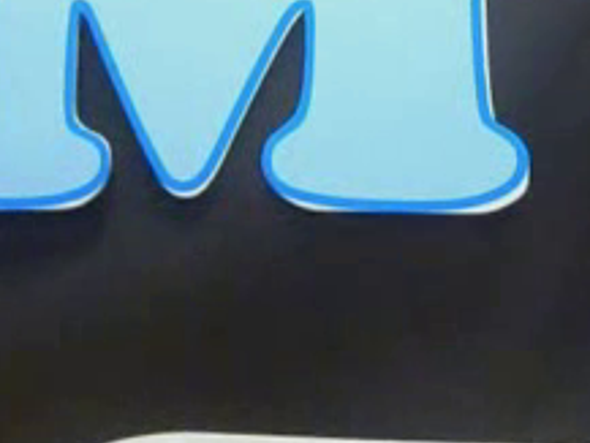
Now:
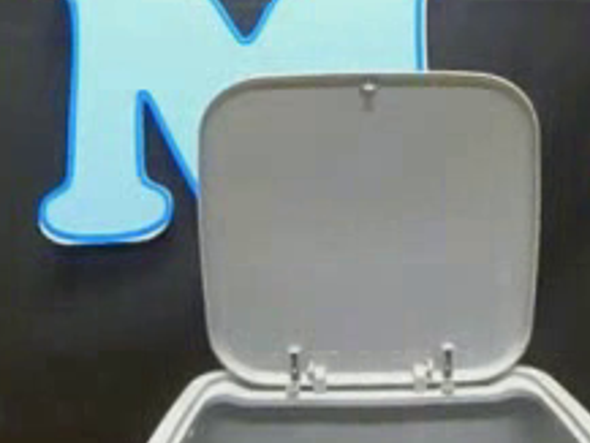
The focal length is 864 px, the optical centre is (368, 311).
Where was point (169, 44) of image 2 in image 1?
out of view
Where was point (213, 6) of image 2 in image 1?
out of view
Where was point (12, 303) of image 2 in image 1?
out of view
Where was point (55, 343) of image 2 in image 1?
out of view
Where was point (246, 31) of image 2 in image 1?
out of view
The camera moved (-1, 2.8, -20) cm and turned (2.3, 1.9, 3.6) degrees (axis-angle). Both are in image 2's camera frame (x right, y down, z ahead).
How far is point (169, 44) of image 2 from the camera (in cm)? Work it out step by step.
Same point in image 1: out of view, so can't triangulate
Depth by eye: about 63.2 cm
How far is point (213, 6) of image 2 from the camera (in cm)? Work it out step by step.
Same point in image 1: out of view, so can't triangulate
Depth by eye: about 63.0 cm
